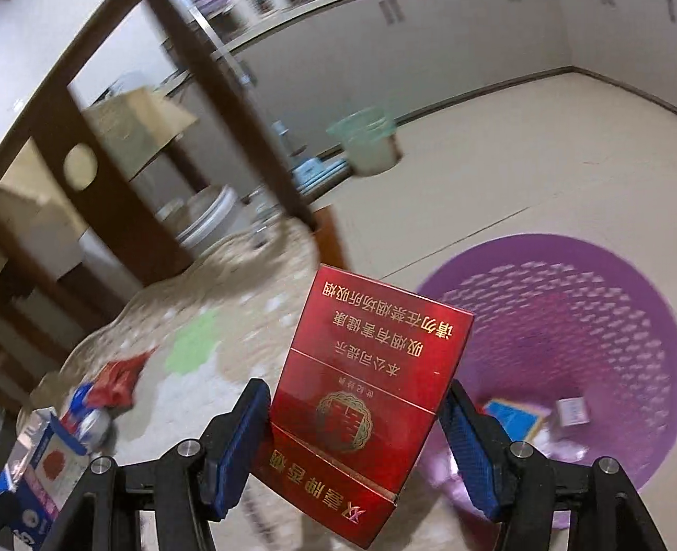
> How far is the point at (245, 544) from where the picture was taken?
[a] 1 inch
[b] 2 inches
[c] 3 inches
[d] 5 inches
d
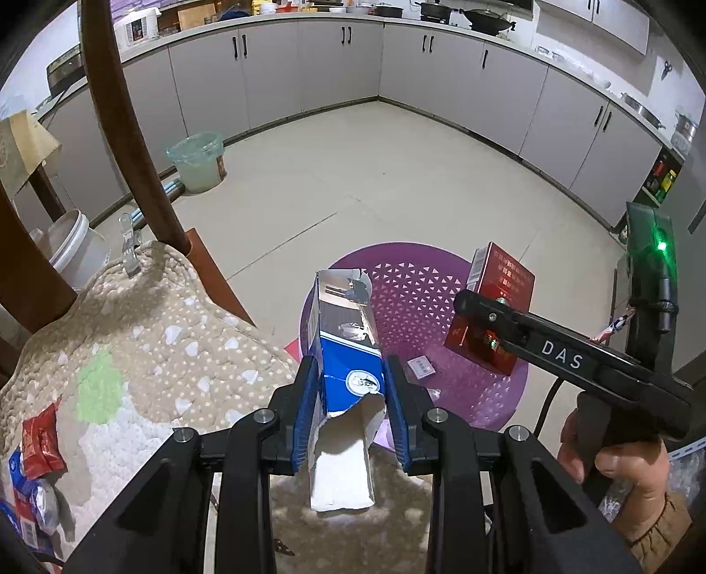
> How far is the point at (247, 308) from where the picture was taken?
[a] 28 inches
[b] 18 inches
a
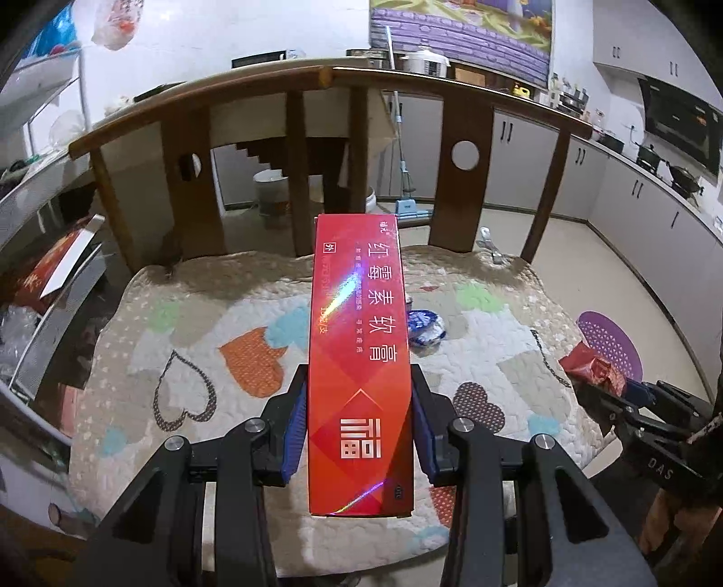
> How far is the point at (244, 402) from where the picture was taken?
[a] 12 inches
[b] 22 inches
a
